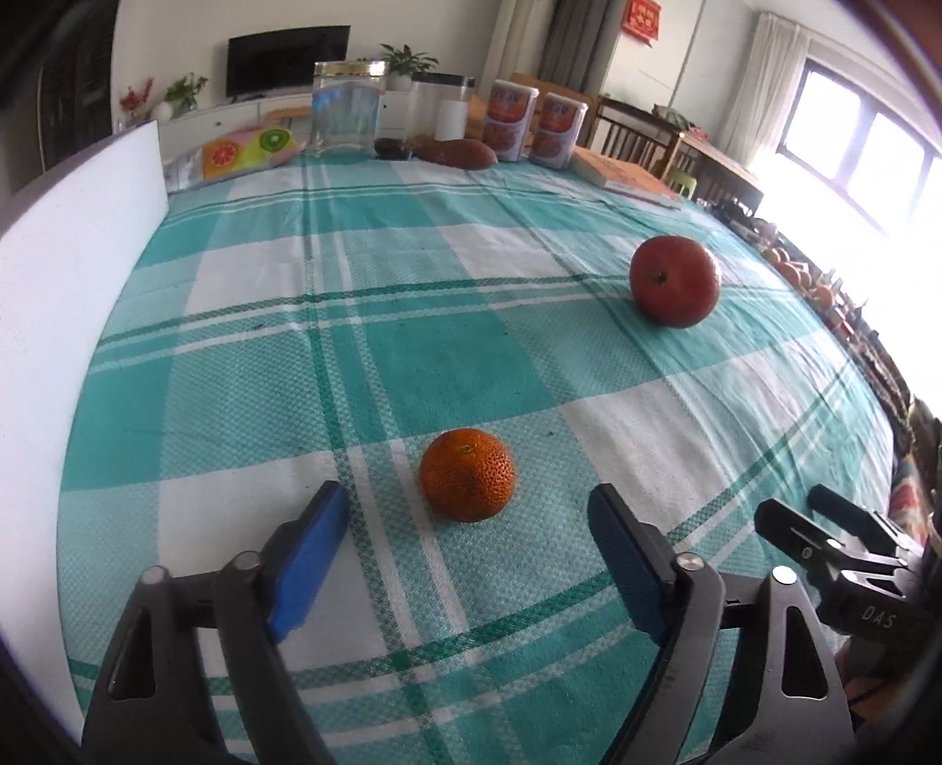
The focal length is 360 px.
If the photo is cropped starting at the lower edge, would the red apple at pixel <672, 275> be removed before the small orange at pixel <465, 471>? no
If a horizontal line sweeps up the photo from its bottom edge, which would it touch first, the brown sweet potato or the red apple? the red apple
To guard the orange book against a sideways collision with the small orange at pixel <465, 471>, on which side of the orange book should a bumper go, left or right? left
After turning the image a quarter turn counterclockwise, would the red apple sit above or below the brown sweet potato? above
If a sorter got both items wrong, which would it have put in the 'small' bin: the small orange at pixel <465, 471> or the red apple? the red apple
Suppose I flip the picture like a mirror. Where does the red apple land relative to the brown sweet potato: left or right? left
